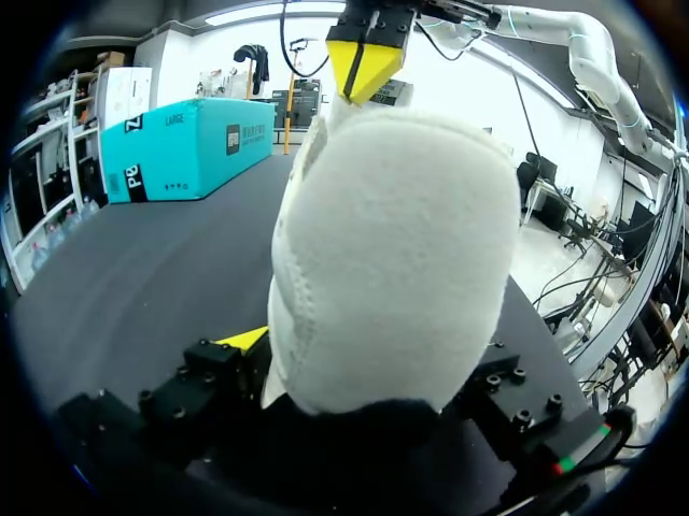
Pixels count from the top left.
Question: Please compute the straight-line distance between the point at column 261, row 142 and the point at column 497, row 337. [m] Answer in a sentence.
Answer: As the crow flies, the point at column 261, row 142 to the point at column 497, row 337 is 0.597 meters.

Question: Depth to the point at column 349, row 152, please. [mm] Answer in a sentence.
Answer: From the lens, the point at column 349, row 152 is about 45 millimeters away.

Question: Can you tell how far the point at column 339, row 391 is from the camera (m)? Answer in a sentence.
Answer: Relative to the camera, the point at column 339, row 391 sits at a depth of 0.053 meters.

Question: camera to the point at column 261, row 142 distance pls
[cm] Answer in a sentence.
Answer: The point at column 261, row 142 appears at a camera distance of 49.2 centimeters.

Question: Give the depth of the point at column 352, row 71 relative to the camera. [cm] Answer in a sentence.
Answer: The camera sees the point at column 352, row 71 at a depth of 9.3 centimeters.

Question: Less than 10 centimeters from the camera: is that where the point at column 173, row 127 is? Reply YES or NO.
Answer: NO

